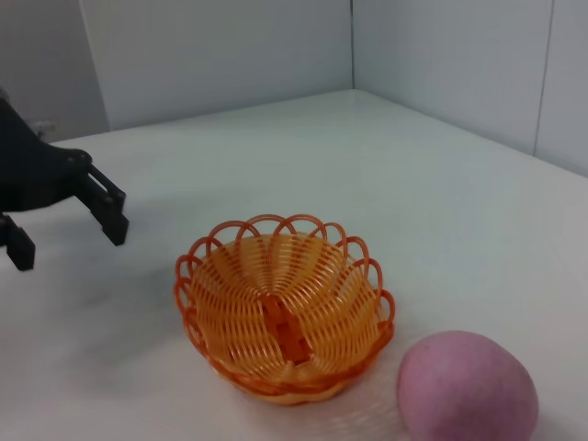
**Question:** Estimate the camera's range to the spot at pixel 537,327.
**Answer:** Estimated at 349 millimeters.

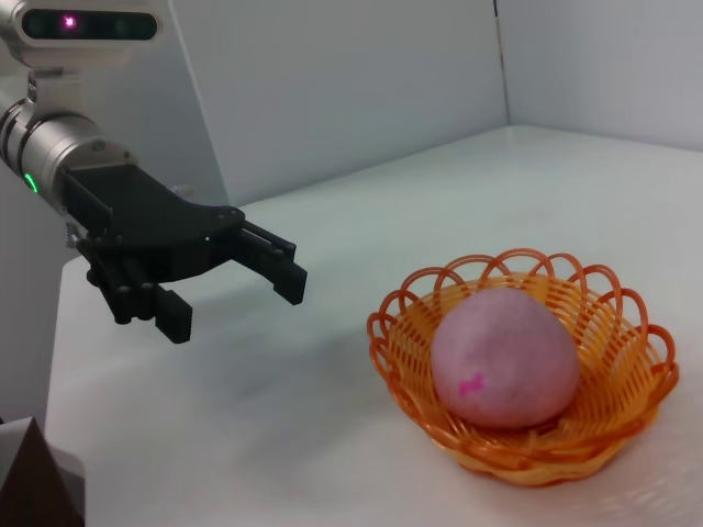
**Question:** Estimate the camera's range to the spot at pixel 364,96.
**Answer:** Estimated at 812 millimeters.

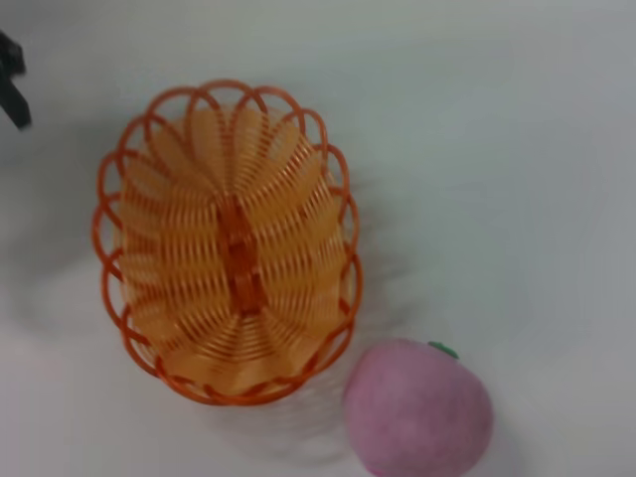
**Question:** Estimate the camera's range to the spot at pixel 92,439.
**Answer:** Estimated at 282 millimeters.

